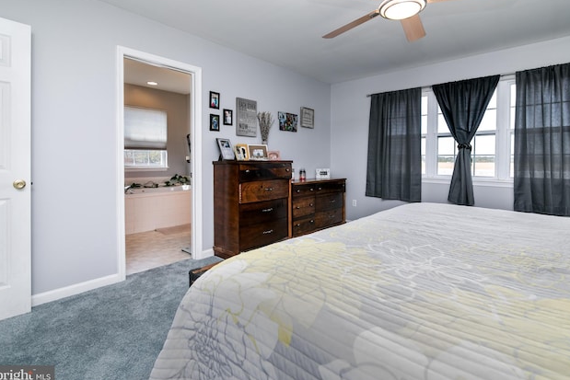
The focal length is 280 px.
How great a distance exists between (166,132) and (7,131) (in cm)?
390

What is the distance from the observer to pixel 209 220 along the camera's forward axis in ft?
11.3

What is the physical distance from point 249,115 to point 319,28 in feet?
4.52

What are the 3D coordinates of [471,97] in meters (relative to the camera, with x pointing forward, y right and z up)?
(3.74, 2.46, 1.21)

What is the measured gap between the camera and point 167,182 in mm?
5801

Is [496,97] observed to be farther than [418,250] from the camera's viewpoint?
Yes

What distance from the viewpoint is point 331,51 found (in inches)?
145

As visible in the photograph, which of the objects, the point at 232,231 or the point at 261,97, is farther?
the point at 261,97

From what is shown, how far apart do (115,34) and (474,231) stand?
330 cm

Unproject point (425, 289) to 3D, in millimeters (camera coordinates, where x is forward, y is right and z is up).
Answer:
(844, 418, -295)

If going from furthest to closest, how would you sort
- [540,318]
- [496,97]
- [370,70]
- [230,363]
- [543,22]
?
[370,70] → [496,97] → [543,22] → [230,363] → [540,318]

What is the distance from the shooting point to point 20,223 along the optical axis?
2095 millimetres

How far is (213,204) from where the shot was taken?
348 centimetres

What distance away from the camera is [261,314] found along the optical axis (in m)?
0.81

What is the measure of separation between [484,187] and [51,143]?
4817 millimetres

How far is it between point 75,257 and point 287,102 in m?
3.33

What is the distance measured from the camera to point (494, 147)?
3.75 m

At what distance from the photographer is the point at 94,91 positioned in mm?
2534

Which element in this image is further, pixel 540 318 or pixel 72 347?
pixel 72 347

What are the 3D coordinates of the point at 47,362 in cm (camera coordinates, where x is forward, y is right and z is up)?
(159, -132, -96)

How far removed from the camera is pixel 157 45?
9.66 feet

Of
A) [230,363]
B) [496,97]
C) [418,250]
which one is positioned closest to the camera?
[230,363]

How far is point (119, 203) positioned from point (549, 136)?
186 inches
